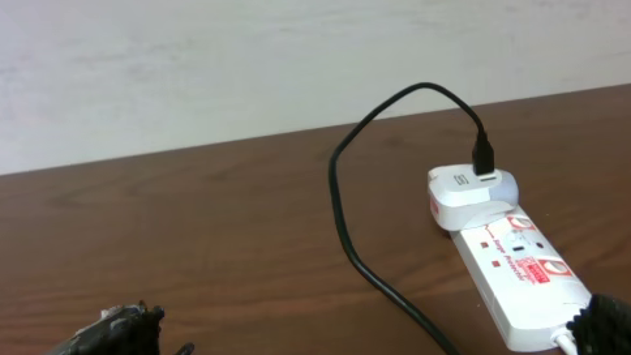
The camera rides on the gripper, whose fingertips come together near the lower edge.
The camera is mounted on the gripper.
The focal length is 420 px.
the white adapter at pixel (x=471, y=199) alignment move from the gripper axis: 8.8 centimeters right, 7.8 centimeters down
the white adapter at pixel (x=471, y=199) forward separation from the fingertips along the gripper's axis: 23.2 centimeters
